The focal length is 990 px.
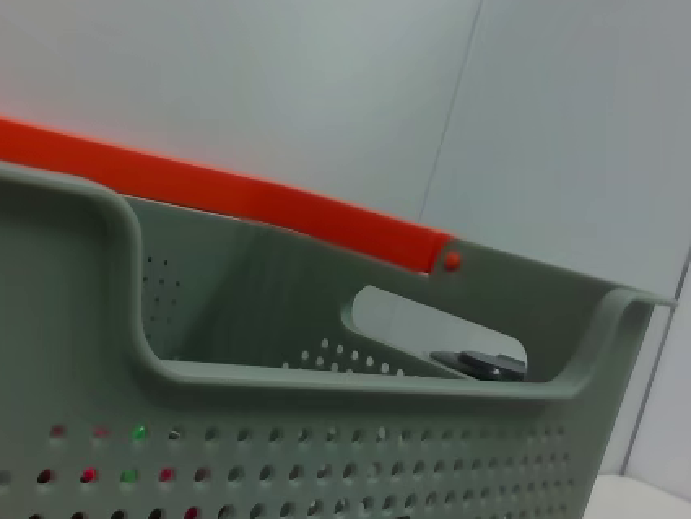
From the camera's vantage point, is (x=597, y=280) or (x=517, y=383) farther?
(x=597, y=280)

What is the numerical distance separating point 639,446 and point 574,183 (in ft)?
1.035

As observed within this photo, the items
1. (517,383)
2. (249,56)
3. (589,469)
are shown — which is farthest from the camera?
(249,56)

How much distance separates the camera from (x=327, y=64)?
0.582m

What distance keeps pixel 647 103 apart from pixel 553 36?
0.151 meters

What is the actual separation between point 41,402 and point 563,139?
617 mm

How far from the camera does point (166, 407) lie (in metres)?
0.223

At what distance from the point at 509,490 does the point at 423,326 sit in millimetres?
373

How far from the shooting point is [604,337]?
34.5 cm

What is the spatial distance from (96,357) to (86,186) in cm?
3.9

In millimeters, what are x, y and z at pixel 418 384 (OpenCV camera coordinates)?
(20, 34, 274)

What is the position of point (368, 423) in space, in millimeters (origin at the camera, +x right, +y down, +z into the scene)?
(6, 45, 272)

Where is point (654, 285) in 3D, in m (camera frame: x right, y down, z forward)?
(0.278, 0.024, 0.924)

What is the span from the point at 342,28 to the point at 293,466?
0.377 metres

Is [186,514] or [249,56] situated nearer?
[186,514]

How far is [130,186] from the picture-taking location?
494 millimetres

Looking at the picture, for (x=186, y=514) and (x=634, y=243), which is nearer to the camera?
(x=186, y=514)

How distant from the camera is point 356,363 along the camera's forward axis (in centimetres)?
51.9

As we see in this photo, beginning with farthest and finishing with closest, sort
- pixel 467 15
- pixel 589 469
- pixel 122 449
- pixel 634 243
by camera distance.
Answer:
pixel 634 243, pixel 467 15, pixel 589 469, pixel 122 449

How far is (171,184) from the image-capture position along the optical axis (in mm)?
510

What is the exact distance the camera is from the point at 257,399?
24.0 centimetres

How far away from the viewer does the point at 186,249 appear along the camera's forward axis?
0.523 m

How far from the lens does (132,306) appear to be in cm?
20.2
